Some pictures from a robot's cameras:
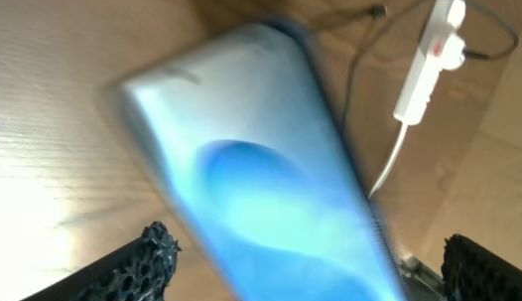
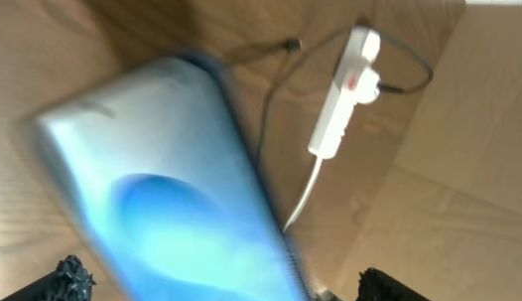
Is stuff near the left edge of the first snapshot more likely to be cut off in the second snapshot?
yes

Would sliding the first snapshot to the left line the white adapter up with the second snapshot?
yes

